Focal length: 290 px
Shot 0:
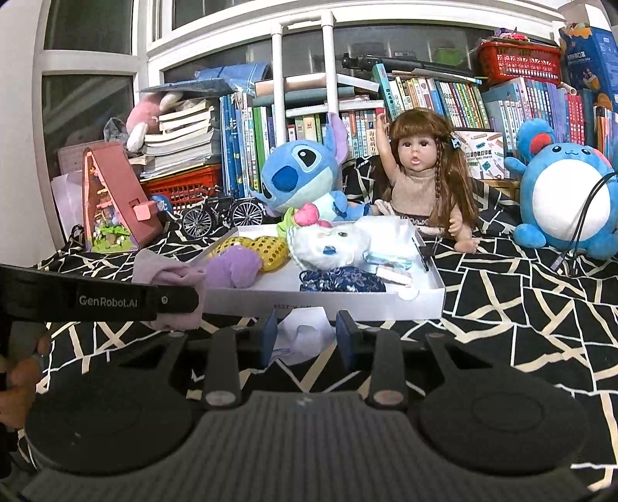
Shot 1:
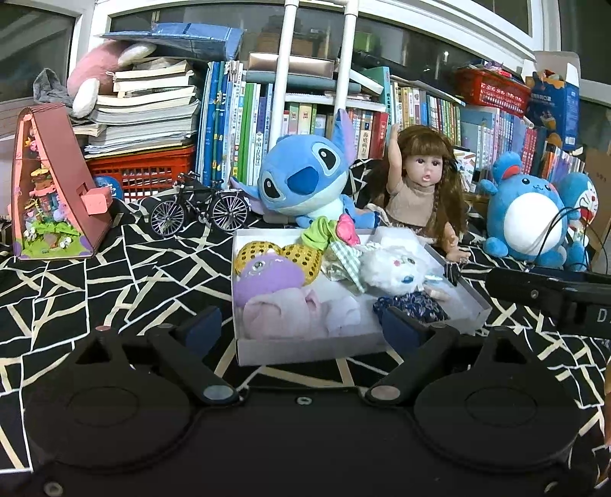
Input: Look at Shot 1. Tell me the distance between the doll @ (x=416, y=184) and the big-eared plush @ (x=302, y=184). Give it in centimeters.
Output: I get 21.4 centimeters.
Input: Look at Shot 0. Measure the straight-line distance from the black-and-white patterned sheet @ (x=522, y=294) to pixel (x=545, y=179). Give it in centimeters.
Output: Around 21.5 centimeters, point to point.
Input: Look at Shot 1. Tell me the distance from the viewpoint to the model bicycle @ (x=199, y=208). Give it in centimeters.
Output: Estimated at 47.5 centimeters.
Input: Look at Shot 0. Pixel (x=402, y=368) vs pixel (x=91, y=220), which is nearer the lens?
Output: The nearer one is pixel (x=402, y=368).
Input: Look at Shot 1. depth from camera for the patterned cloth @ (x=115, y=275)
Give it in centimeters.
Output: The patterned cloth @ (x=115, y=275) sits about 32.8 centimeters away.
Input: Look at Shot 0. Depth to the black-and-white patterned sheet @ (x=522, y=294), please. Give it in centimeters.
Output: Around 26.6 centimeters.
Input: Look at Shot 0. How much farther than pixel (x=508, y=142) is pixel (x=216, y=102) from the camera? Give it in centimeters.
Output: 12.9 centimeters farther.
